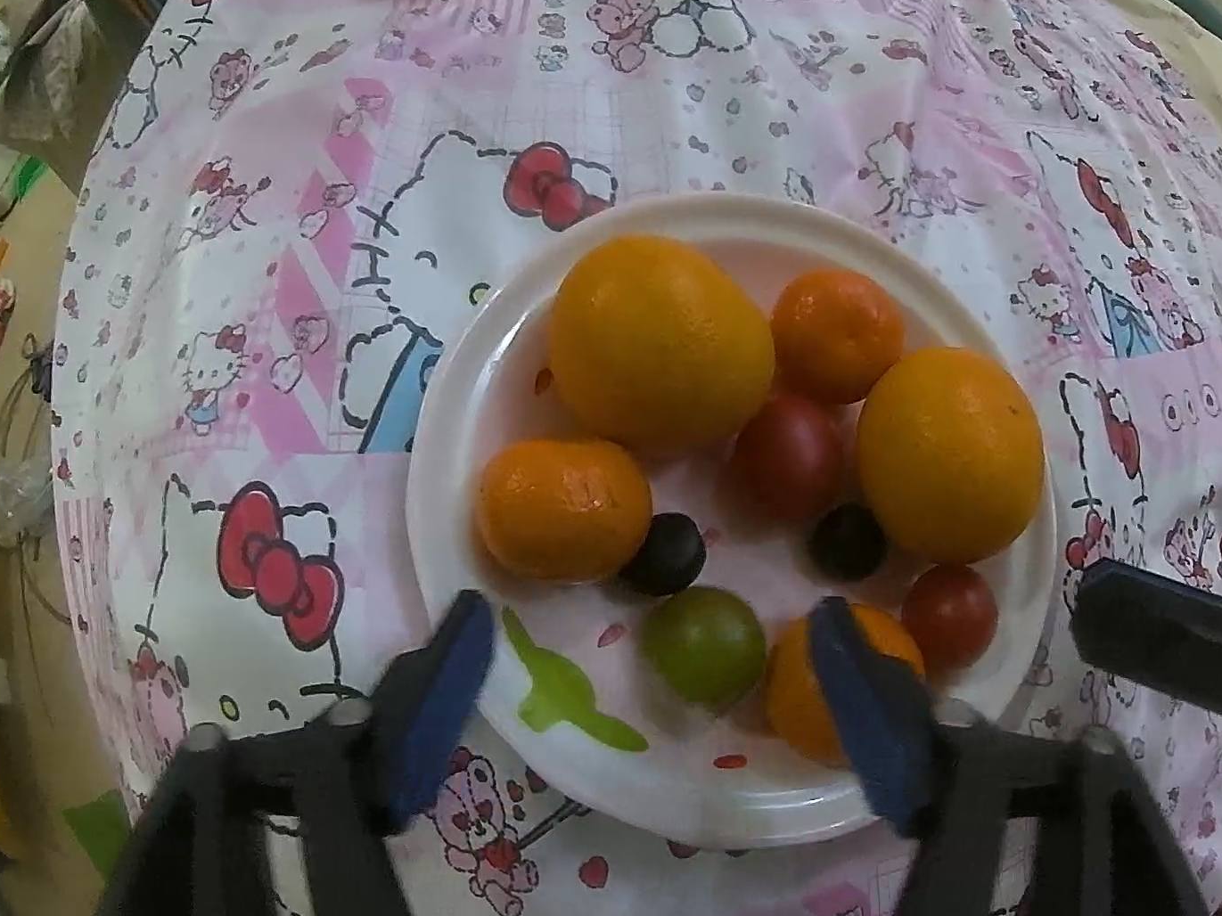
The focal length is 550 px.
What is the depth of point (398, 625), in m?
0.13
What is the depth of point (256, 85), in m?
0.17
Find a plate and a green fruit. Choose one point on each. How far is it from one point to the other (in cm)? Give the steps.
Plate: pixel (678, 772), depth ≈ 12.5 cm
Green fruit: pixel (702, 639), depth ≈ 13.4 cm
Gap in the image plane ≈ 3.5 cm
Depth gap = 13.4 - 12.5 = 0.9 cm
Distance = √(gap in the image plane² + depth gap²) = √(3.5² + 0.9²) = 3.6 cm
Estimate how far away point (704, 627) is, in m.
0.14
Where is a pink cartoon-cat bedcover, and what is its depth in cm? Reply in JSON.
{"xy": [376, 96], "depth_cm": 17.4}
